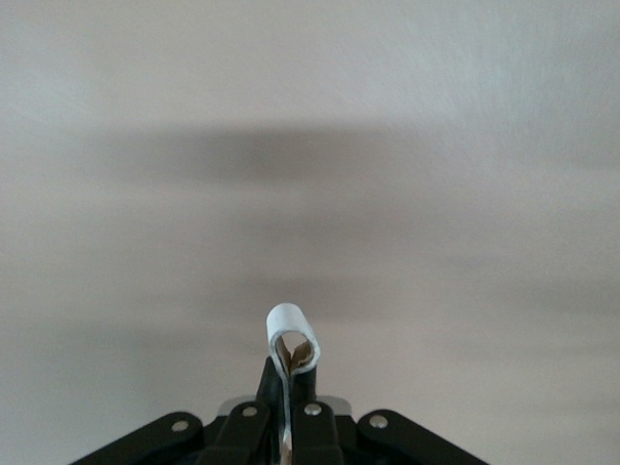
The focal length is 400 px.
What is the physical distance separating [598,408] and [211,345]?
259 mm

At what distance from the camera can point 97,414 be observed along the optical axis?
310mm

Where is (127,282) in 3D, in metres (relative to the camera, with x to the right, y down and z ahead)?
(-0.125, 0.034, 0.272)

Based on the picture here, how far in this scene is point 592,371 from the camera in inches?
9.56

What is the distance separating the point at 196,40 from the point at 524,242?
0.715 feet

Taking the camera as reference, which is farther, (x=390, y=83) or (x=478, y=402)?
(x=478, y=402)

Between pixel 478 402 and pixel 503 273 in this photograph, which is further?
pixel 478 402

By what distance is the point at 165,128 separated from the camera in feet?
0.777

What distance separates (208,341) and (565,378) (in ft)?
0.773

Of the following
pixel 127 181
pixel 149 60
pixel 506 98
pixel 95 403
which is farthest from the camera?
pixel 95 403

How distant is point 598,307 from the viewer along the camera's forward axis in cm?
23.1

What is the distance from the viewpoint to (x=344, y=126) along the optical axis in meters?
0.222

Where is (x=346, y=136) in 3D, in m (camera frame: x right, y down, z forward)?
(0.021, -0.054, 0.223)

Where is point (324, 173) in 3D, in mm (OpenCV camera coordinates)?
(9, -34, 231)

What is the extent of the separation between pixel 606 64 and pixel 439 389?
211 mm

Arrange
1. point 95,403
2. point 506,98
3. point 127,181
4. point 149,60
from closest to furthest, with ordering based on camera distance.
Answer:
point 506,98 → point 149,60 → point 127,181 → point 95,403

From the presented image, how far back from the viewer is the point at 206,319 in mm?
272

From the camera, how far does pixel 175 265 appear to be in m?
0.263

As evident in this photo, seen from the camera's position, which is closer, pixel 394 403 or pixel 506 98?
pixel 506 98

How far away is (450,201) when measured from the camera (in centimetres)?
22.5

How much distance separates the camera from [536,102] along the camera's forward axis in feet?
0.670

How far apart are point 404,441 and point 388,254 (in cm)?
14.8

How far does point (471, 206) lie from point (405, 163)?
46 millimetres
